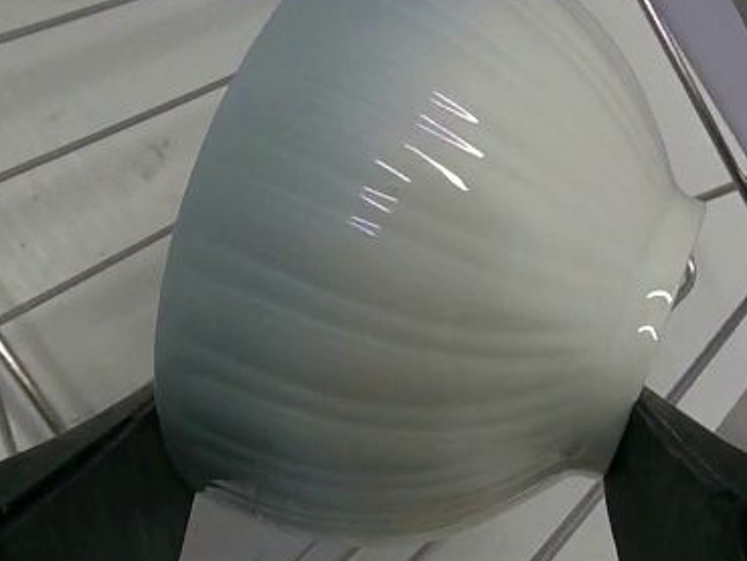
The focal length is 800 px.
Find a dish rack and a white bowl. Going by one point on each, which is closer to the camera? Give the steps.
Dish rack: pixel (17, 3), depth ≈ 21.8 cm
White bowl: pixel (436, 233), depth ≈ 9.9 cm
Comparison: 9.9 < 21.8
Answer: white bowl
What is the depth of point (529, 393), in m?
0.110
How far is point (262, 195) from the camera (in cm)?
9.8
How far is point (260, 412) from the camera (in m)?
0.105
